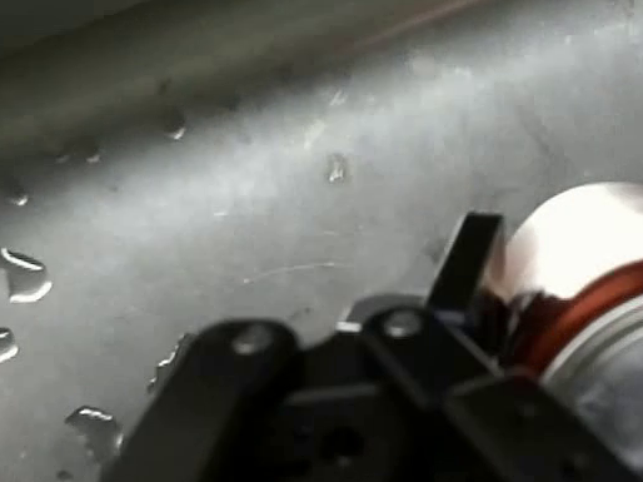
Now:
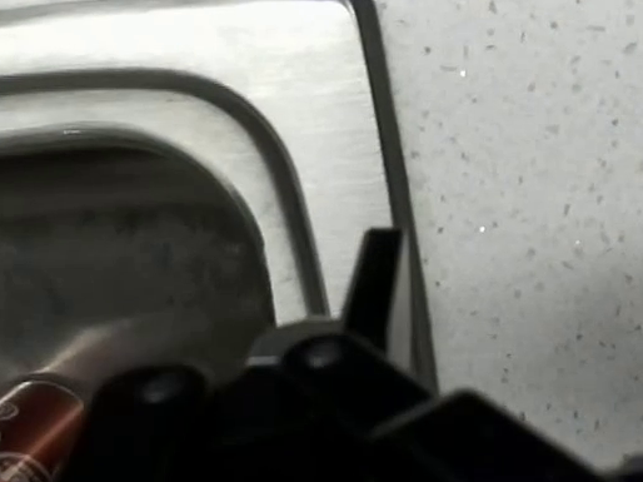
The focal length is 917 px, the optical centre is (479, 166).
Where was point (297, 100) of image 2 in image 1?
out of view
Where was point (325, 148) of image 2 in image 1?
out of view
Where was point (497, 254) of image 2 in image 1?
out of view
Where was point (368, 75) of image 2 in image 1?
out of view
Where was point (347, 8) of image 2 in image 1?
out of view
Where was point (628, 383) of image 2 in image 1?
out of view
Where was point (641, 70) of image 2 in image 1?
out of view
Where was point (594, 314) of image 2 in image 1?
out of view
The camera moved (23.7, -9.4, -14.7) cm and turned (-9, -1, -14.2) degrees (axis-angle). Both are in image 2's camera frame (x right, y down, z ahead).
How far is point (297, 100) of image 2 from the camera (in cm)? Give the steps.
Same point in image 1: out of view, so can't triangulate
Estimated depth ≈ 28.0 cm
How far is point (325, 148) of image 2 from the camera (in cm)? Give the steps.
Same point in image 1: out of view, so can't triangulate
Estimated depth ≈ 28.2 cm
